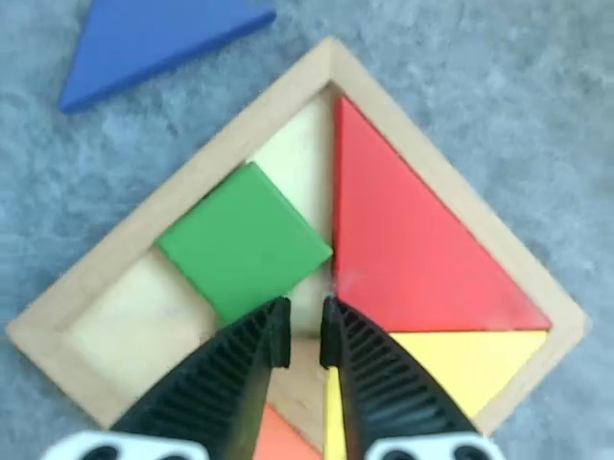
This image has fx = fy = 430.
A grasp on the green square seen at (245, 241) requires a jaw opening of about 0.035 m.
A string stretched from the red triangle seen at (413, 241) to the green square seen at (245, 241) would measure 0.049 m.
